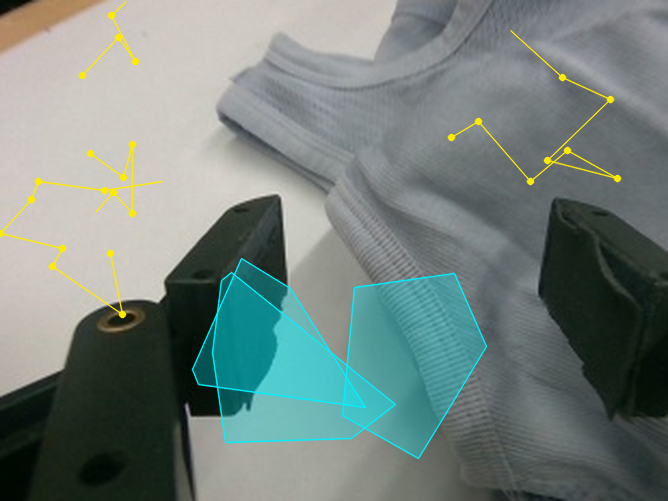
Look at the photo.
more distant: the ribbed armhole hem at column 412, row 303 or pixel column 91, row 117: pixel column 91, row 117
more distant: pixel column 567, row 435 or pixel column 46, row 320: pixel column 46, row 320
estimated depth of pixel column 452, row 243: 12.8 cm
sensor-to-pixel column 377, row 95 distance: 19.3 cm
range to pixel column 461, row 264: 12.5 cm
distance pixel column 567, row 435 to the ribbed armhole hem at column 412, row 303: 4.8 cm
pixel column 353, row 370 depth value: 15.3 cm
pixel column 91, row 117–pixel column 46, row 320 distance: 12.1 cm
